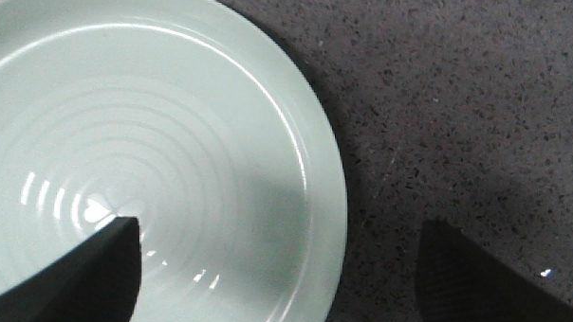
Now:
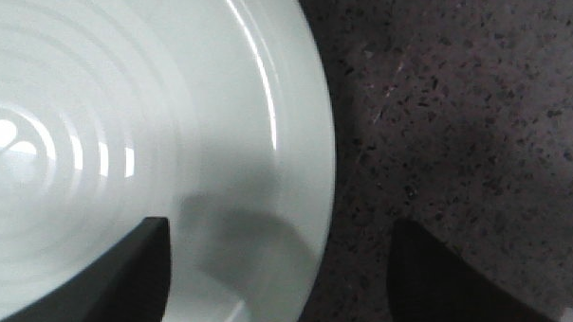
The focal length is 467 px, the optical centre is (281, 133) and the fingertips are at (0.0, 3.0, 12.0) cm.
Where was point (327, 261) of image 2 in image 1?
[339, 301]
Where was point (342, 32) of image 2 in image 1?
[353, 135]
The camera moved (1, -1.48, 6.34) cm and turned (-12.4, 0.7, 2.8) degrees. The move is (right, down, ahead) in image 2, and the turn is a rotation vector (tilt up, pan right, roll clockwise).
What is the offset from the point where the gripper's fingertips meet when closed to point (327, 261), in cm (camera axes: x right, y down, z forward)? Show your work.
Same point in image 1: (339, 301)
Lens distortion: small
With the camera's turn undone = (339, 301) rotated by (12.4, -0.7, -2.8) degrees = (336, 191)
Disparity in y = 191 - 261 = -70 px
Pixels from centre = 191 - 133 = 58 px
Depth = (focal length · move down - pixels from centre · move ahead) / disparity = (467 · (-1.48) - 58 · 6.34) / (-70) = (-691.16 - 367.72) / (-70) = -1058.88 / (-70) = 15.1 cm
Right of the camera = (x - centre x) · depth / focal length = (327 - 281) · 15.1 / 467 = 1.5 cm
Down from the camera = (y - centre y) · depth / focal length = (261 - 133) · 15.1 / 467 = 4.1 cm
From the fingertips = (right, down, depth) - fingertips = (1.5, 4.1, 15.1) - (0.0, 3.0, 12.0) = (1.5, 1.1, 3.1) cm
Between the fingers? no
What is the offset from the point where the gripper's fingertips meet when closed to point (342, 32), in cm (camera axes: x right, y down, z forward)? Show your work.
Same point in image 1: (353, 135)
Lens distortion: small
With the camera's turn undone = (353, 135) rotated by (12.4, -0.7, -2.8) degrees = (346, 29)
Disparity in x = 346 - 342 = 4 px, too small to triangulate
Depth by eye ≈ 14.1 cm
Right of the camera = (x - centre x) · depth / focal length = (342 - 281) · 14.1 / 467 = 1.8 cm
Down from the camera = (y - centre y) · depth / focal length = (32 - 133) · 14.1 / 467 = -3.0 cm
From the fingertips = (right, down, depth) - fingertips = (1.8, -3.0, 14.1) - (0.0, 3.0, 12.0) = (1.8, -6.0, 2.1) cm
Between the fingers? no
